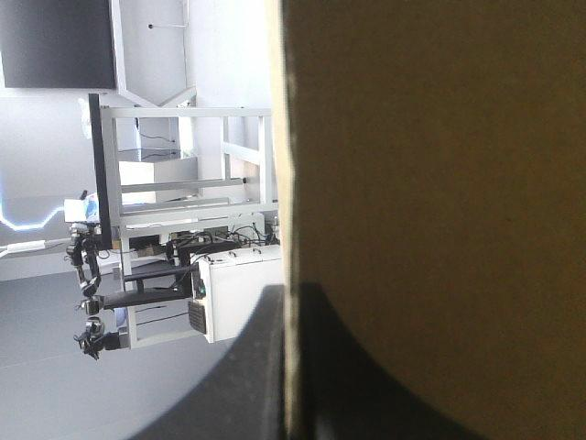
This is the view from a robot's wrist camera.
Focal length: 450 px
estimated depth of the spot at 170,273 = 8.5 feet
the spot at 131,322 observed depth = 8.5 feet
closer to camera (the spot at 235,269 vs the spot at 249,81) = the spot at 235,269
